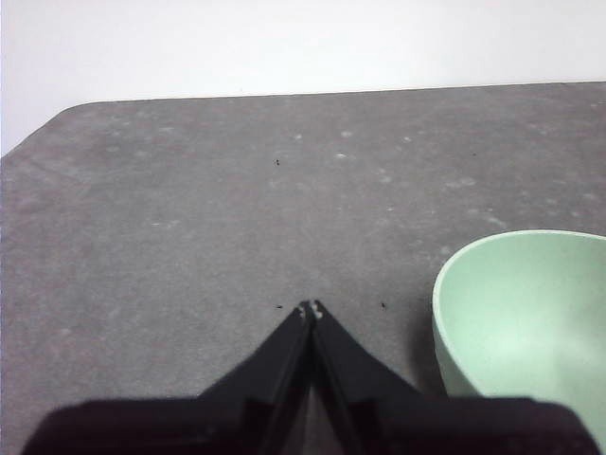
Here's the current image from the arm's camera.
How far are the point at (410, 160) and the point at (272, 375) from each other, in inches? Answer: ~18.1 inches
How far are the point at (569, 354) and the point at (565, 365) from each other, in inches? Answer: ~0.3 inches
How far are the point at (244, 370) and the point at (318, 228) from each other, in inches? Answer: ~12.0 inches
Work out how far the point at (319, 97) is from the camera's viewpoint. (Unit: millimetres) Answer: About 744 millimetres from the camera.
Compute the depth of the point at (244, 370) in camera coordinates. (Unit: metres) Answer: About 0.089 metres from the camera.
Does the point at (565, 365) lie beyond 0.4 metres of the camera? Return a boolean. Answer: False
